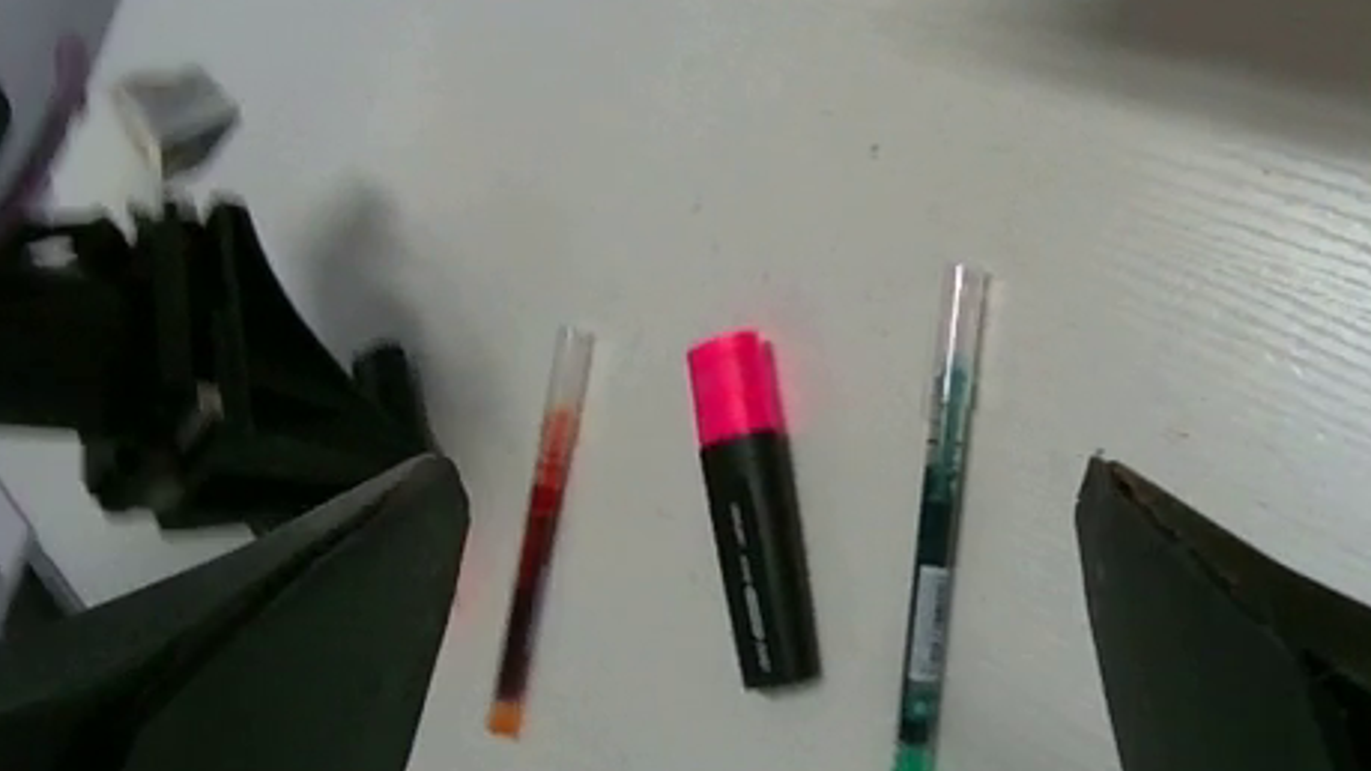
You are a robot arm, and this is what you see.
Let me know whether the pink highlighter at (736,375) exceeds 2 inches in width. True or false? False.
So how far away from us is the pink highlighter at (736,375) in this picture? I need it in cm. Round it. About 35 centimeters.
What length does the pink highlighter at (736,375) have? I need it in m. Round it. About 0.11 meters.
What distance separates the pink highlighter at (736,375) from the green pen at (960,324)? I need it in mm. About 72 millimeters.
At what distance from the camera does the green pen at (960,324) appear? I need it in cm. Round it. About 33 centimeters.
